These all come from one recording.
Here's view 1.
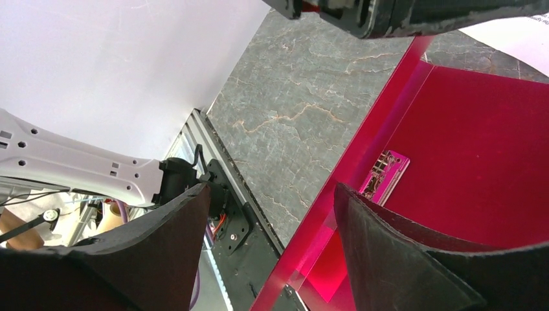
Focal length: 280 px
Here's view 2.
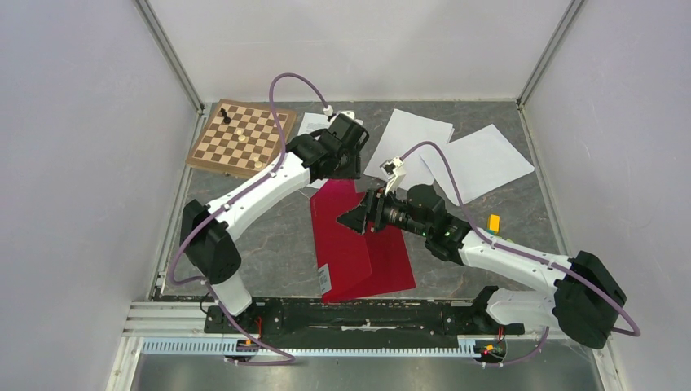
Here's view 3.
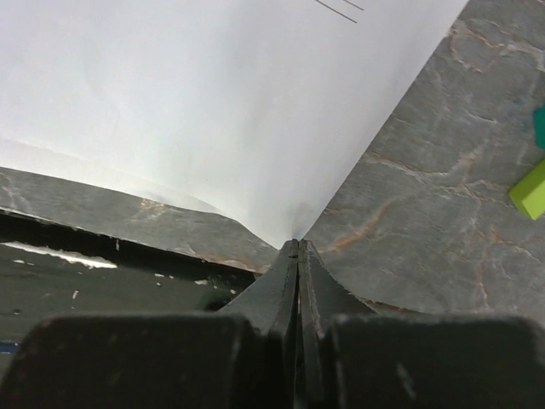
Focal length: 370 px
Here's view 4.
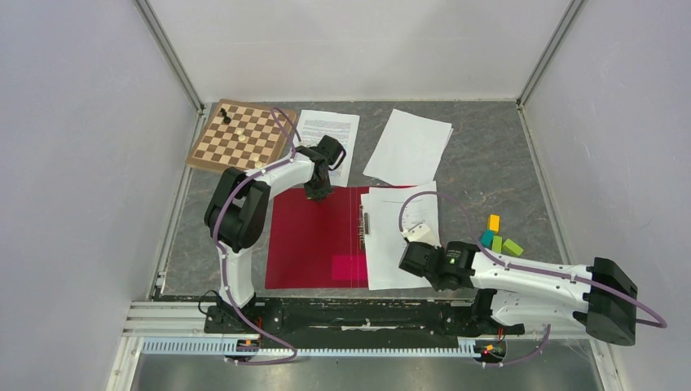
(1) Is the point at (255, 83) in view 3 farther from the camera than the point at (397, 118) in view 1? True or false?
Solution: False.
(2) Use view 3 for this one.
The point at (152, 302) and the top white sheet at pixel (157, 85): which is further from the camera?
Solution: The point at (152, 302).
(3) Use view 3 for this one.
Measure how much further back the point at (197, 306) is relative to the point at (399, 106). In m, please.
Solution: 0.028m.
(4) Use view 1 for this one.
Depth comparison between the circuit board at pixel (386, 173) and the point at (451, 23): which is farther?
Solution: The circuit board at pixel (386, 173).
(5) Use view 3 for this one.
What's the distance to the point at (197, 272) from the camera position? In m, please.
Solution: 0.197m.
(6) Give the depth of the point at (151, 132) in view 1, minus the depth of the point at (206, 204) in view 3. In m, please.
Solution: 0.534m.
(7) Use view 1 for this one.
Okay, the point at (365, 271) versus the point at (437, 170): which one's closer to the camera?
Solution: The point at (365, 271).
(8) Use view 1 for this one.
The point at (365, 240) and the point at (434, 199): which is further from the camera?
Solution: The point at (434, 199).
